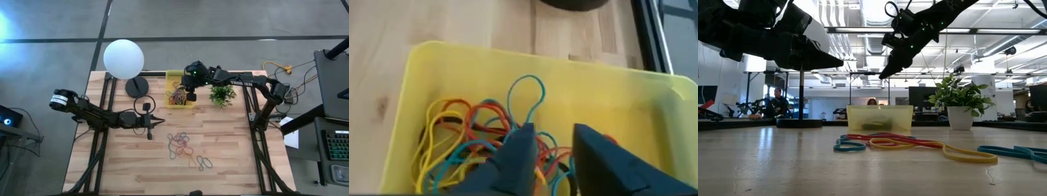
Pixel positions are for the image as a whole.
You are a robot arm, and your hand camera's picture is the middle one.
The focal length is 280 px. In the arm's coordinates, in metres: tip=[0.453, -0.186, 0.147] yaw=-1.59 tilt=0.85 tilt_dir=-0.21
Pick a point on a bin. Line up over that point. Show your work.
Bin: at (688, 123)
Spot straight below the gripper: (505, 191)
Error right in the image ≈ 0.169 m
Error up in the image ≈ 0.062 m
Image right, in the arm's axes = (cos(yaw), sin(yaw)) = (cos(-1.59), sin(-1.59)) = (-0.019, -1.000)
Image up, in the arm's axes = (-sin(yaw), cos(yaw)) = (1.000, -0.019)
Move = error right × image right + error up × image up = 0.169 × (-0.019, -1.000) + 0.062 × (1.000, -0.019) = (0.059, -0.170) m
New position = tip + move = (0.453, -0.186) + (0.059, -0.170) = (0.512, -0.356) m
Distance to move = √(0.059² + (-0.170)²) = 0.180 m
Lined up before the move (within 0.02 m)? 0.180 ≥ 0.02, so no
